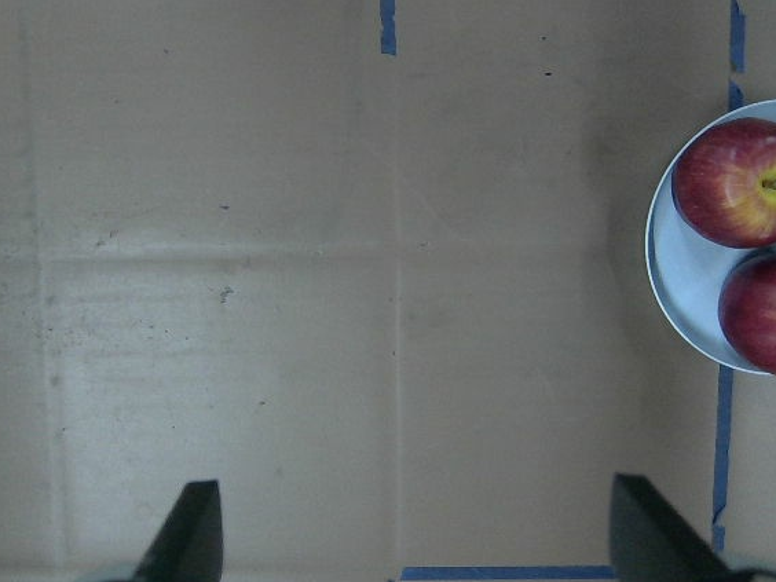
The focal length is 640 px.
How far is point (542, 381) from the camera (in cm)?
44.8
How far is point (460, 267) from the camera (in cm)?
44.2
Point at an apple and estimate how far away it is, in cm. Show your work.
Position in the image: (736, 179)
Endpoints: (736, 120), (736, 246)
Size in the image = 246 - 120 = 126 px
Physical size ≈ 7.5 cm
Distance = focal length · physical size / size in the image = 640 · 7.5 / 126 = 38.1 cm
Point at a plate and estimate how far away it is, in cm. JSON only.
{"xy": [687, 266], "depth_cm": 42.8}
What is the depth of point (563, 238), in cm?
43.8
